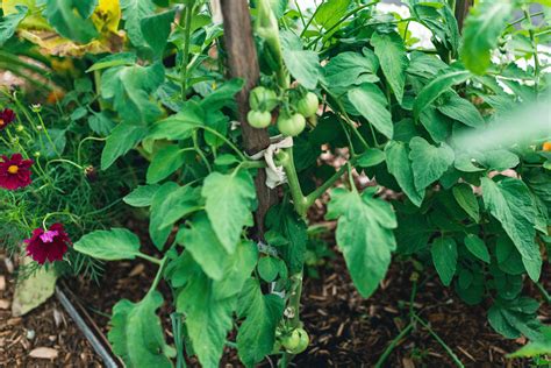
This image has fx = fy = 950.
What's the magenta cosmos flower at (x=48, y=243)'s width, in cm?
6.8
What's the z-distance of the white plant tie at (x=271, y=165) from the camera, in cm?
123.8
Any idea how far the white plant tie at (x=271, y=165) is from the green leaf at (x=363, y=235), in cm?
18.3
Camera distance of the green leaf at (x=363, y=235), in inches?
44.0
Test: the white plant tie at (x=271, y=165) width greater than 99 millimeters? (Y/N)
N
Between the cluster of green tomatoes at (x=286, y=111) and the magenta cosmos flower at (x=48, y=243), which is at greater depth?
magenta cosmos flower
